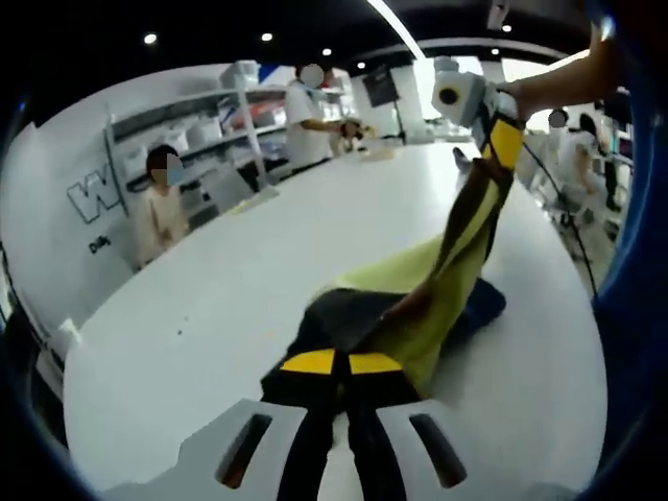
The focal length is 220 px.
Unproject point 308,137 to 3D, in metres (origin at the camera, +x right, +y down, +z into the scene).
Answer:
(-0.226, -0.833, 1.447)

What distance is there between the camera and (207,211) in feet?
5.71

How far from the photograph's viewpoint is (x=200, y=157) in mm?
2165

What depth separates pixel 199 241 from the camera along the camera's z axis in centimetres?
70.1

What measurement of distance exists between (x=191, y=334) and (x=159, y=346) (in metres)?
0.08

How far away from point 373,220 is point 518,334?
39.3 centimetres

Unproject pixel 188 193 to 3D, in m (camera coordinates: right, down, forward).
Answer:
(-1.737, -0.678, 2.066)

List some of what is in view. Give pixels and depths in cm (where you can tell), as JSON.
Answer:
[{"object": "garment", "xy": [438, 283]}, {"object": "white table", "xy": [209, 303], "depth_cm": 35.9}]

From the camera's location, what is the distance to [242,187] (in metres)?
1.78

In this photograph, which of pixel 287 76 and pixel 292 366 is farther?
pixel 287 76

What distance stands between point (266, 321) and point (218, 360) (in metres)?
0.09

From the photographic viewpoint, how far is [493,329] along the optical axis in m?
0.20

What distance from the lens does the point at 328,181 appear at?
1006 millimetres

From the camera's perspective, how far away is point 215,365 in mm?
233

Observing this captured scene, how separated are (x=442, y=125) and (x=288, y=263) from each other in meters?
3.81

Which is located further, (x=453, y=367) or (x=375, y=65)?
(x=375, y=65)

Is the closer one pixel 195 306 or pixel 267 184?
pixel 195 306

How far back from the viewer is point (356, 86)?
4298 mm
